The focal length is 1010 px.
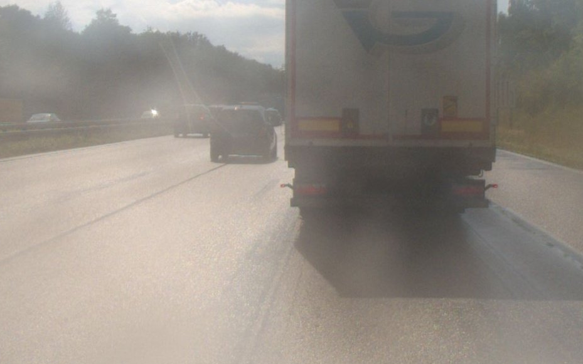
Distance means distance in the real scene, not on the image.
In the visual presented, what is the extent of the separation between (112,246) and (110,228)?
159 centimetres

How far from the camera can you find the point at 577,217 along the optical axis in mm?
14173

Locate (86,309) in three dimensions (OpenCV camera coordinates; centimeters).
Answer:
(-153, 90, 773)

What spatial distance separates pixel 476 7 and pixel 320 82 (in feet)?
6.70

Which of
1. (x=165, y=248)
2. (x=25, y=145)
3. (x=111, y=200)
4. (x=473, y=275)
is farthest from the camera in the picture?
(x=25, y=145)

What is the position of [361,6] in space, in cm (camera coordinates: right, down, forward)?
(83, -198, 1189)

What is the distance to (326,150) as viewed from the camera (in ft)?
39.6

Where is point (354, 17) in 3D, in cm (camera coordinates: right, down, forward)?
(74, -186, 1194)

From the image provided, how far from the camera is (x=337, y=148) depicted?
39.9 feet

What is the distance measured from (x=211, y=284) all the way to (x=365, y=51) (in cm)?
419

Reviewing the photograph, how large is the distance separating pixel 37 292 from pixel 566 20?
21.8ft

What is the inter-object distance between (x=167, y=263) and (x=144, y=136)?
132ft

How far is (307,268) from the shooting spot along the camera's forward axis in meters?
9.61

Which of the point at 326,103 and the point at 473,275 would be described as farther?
the point at 326,103

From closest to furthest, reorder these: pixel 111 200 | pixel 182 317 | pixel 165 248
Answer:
pixel 182 317 → pixel 165 248 → pixel 111 200

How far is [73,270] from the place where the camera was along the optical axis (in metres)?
9.44

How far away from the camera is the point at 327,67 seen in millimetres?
12057

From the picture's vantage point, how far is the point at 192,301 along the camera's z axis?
8272 mm

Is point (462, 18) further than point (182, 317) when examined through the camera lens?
Yes

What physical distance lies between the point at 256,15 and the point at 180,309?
496 centimetres

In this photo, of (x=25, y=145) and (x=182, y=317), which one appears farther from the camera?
(x=25, y=145)

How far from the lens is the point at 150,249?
1101 centimetres

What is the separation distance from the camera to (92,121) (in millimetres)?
42346
